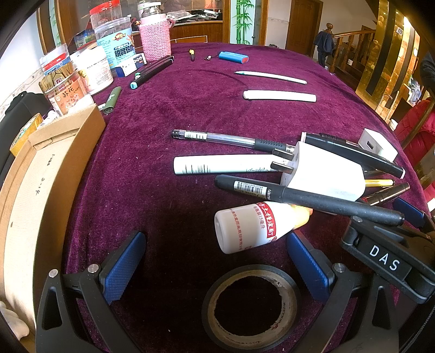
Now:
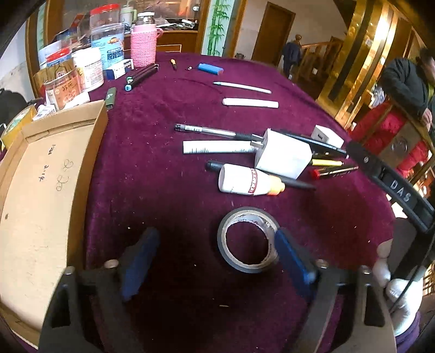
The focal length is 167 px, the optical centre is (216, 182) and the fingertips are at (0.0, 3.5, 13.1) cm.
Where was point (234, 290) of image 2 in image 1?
out of view
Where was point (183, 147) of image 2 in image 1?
[174, 166]
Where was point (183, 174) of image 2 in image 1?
[171, 206]
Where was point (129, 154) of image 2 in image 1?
[114, 172]
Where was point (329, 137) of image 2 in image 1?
[382, 146]
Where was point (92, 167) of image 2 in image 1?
[75, 186]
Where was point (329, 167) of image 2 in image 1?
[379, 191]
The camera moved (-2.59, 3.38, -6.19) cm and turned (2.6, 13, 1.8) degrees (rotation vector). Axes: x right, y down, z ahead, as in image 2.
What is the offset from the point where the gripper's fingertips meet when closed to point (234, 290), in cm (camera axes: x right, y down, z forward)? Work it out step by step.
In image 1: out of view, so can't triangulate
Estimated depth ≈ 11.4 cm
Right of the camera ≈ 1.5 cm
Down from the camera ≈ 8.7 cm
Offset = (right, down, depth) - fingertips = (1.5, 8.7, 11.4) - (0.0, 3.5, 13.1) = (1.5, 5.2, -1.7) cm
Between the fingers? no
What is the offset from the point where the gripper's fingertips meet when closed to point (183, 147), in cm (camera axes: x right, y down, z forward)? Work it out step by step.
In image 1: (174, 166)
Lens distortion: small
Corrected for the turn = (174, 166) rotated by (-2.6, -13, -1.8) degrees = (130, 175)
Disparity in x = 130 - 183 = -53 px
Pixels from centre = 130 - 216 = -86 px
Depth = (focal length * move right - pixels from centre * move ahead) / disparity = (167 * (-2.59) - (-86) * (-6.19)) / (-53) = (-432.53 - 532.34) / (-53) = -964.87 / (-53) = 18.2 cm
Right of the camera = (x - centre x) * depth / focal length = (183 - 216) * 18.2 / 167 = -3.6 cm
Down from the camera = (y - centre y) * depth / focal length = (147 - 182) * 18.2 / 167 = -3.8 cm
Offset = (right, down, depth) - fingertips = (-3.6, -3.8, 18.2) - (0.0, 3.5, 13.1) = (-3.6, -7.3, 5.1) cm
Between the fingers? no
